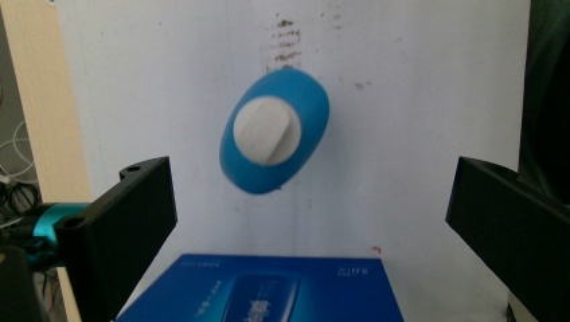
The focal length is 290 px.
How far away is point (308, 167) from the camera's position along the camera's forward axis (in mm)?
331

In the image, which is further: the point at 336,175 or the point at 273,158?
the point at 336,175

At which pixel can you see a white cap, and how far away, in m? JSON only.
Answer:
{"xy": [273, 132], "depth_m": 0.150}

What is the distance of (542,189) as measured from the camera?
40.0 cm

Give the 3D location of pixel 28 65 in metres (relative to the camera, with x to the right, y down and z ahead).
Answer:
(-0.330, -0.124, 0.372)

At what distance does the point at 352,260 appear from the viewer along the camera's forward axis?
1.094 feet

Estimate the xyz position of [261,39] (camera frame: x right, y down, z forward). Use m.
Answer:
(-0.026, -0.131, 0.314)

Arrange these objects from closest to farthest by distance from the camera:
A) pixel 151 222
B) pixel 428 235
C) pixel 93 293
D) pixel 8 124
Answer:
pixel 93 293 < pixel 151 222 < pixel 428 235 < pixel 8 124

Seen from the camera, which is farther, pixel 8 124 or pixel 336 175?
pixel 8 124

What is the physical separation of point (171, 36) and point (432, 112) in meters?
0.30

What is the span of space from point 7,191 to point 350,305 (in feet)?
4.86

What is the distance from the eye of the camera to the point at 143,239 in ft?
0.27

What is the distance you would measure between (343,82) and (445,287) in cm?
26.4

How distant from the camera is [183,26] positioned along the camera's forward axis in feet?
1.05

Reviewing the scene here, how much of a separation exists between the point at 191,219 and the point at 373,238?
219 millimetres

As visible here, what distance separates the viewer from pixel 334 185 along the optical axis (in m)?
0.33

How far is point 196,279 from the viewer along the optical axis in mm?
309

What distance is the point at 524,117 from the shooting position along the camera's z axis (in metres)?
0.40
